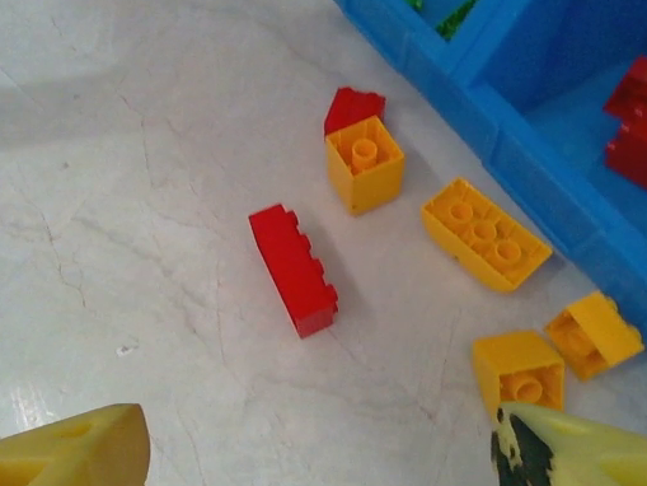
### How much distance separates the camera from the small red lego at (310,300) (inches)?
9.5 inches

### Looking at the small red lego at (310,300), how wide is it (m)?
0.023 meters

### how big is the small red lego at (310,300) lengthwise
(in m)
0.068 meters

